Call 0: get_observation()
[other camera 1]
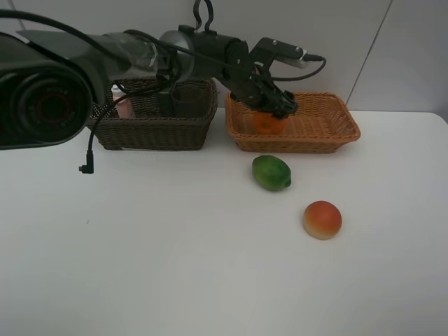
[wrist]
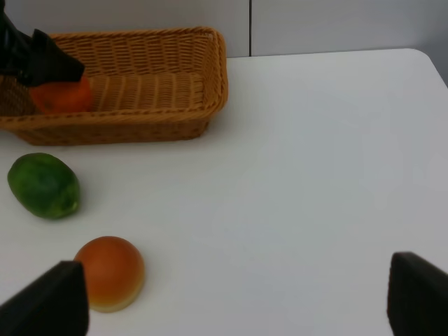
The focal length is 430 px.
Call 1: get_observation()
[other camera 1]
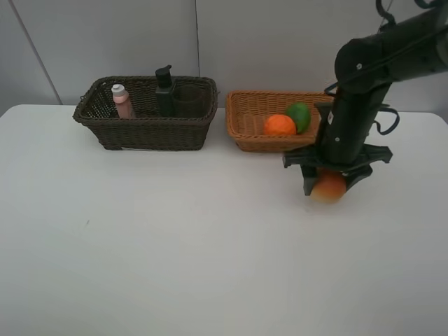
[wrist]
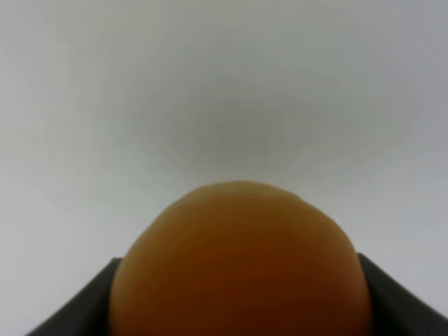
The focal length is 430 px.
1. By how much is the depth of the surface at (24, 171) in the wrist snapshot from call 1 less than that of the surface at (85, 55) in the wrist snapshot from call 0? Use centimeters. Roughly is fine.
45 cm
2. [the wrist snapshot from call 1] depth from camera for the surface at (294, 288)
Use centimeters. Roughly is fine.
10 cm
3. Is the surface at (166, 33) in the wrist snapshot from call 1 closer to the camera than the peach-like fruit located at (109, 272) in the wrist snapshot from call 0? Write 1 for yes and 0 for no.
1
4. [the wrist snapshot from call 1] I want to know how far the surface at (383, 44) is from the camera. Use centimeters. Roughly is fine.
17 cm
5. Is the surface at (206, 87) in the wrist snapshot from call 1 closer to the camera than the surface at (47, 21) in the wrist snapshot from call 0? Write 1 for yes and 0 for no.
1
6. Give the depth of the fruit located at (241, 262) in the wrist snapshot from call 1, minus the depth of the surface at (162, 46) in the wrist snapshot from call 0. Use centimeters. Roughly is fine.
-54 cm
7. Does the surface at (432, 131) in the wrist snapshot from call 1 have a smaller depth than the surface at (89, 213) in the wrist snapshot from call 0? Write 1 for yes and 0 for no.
1
